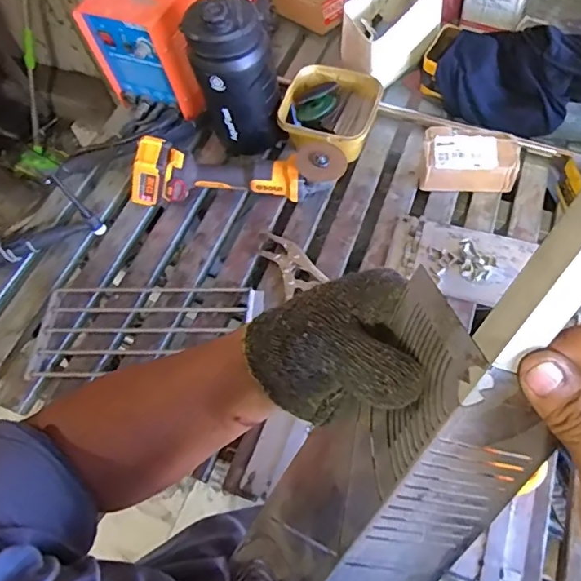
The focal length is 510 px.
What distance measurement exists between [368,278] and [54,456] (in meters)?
0.27

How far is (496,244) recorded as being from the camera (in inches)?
32.87

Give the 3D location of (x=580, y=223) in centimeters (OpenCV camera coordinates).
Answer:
(11.2, -2.6, 18.5)

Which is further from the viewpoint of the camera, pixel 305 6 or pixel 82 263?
pixel 305 6

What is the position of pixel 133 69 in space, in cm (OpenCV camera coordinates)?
(-29.7, -42.5, 99.5)

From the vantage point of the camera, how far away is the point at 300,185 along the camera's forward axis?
90.1cm

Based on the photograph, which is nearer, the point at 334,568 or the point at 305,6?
the point at 334,568

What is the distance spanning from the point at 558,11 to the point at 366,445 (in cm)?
119.6

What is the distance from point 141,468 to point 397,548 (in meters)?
0.21

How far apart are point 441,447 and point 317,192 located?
2.461 ft

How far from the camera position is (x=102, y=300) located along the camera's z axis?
0.90 m

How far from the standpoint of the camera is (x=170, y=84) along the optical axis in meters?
0.97

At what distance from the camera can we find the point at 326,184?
917 millimetres

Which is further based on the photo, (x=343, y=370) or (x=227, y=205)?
(x=227, y=205)

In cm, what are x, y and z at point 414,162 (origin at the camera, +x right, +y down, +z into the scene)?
(24.0, -24.8, 95.4)

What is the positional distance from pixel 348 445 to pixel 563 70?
872 mm

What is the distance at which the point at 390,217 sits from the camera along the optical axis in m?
0.91

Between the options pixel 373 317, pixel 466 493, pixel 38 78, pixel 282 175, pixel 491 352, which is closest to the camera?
pixel 491 352

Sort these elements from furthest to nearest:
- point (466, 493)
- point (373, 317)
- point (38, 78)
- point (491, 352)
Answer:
point (38, 78)
point (373, 317)
point (466, 493)
point (491, 352)

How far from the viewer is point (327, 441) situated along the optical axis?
325mm

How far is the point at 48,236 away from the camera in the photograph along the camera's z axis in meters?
0.96

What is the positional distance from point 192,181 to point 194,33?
0.24 m

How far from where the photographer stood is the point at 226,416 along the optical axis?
0.38 metres
